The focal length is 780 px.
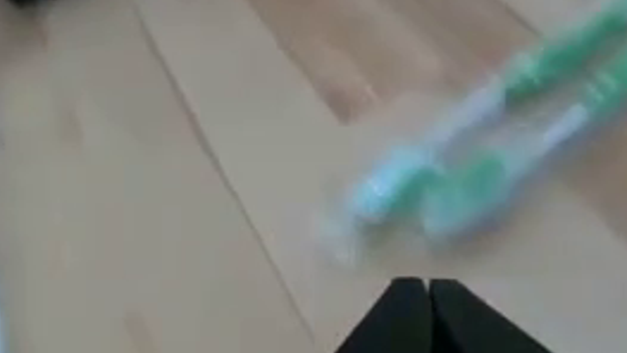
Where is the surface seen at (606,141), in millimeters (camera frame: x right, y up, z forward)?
(92, 11, 236)

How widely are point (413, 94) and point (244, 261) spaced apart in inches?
3.35

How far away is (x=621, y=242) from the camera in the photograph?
0.213 meters

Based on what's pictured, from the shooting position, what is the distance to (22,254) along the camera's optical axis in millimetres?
283

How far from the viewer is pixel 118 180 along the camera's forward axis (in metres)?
0.294

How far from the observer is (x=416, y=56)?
0.288m

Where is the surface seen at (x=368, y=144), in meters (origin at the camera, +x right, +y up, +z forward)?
(0.019, 0.011, 0.267)

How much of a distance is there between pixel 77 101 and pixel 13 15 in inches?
3.76

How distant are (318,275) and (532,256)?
6.5 centimetres

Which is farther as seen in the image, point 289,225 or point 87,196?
point 87,196

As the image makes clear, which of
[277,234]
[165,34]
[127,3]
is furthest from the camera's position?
[127,3]

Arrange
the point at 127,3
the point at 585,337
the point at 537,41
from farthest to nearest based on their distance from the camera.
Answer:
the point at 127,3, the point at 537,41, the point at 585,337

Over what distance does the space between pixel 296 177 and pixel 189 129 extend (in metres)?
0.056

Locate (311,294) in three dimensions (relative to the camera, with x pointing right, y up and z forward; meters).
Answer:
(0.000, -0.036, 0.234)

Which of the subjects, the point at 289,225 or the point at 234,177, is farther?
the point at 234,177

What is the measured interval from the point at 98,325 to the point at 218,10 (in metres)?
0.157

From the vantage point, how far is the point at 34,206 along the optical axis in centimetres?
29.8

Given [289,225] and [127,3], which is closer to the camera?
[289,225]

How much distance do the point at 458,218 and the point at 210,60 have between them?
144mm

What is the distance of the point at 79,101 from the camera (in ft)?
1.094

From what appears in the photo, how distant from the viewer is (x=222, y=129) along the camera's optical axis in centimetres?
29.4

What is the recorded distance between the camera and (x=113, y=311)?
0.830 ft

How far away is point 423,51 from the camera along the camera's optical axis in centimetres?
28.9
